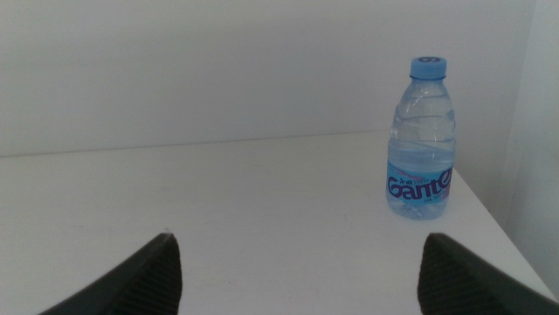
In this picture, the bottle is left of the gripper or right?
Right.

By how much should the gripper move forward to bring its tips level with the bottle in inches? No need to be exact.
10 in.

